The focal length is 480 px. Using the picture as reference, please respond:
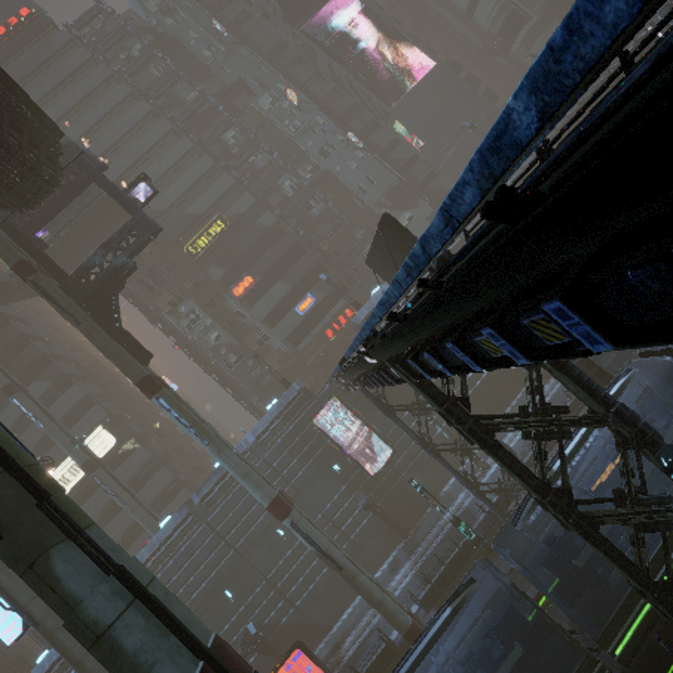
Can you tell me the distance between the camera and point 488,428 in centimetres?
1066

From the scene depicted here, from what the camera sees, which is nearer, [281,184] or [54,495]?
[54,495]

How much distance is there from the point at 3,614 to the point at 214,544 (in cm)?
1407

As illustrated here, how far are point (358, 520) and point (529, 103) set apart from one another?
38018 millimetres

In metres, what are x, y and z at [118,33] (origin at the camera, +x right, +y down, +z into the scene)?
(-24.32, -33.93, 52.37)

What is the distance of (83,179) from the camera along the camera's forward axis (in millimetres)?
28994

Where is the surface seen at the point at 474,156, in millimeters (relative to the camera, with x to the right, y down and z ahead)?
(464, -603, 1547)

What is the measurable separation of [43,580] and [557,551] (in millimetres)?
13715

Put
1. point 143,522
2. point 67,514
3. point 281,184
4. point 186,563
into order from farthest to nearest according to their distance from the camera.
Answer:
point 281,184 → point 143,522 → point 186,563 → point 67,514

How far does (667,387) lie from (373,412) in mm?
23771

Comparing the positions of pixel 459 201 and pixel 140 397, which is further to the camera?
pixel 140 397

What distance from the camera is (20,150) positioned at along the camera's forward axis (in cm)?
1984

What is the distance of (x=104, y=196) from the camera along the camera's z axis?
142ft

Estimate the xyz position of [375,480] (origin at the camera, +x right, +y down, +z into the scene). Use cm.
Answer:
(302, 1092, 3676)

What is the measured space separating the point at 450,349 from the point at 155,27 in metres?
64.1

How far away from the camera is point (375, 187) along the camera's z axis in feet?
174

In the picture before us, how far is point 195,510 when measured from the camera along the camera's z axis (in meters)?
36.4

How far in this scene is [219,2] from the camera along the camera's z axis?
5711 centimetres

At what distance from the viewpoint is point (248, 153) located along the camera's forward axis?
50960 millimetres

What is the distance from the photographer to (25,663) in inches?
2170

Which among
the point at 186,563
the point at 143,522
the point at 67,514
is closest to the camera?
the point at 67,514

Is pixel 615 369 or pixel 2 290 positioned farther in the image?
pixel 2 290

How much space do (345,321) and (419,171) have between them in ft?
67.1
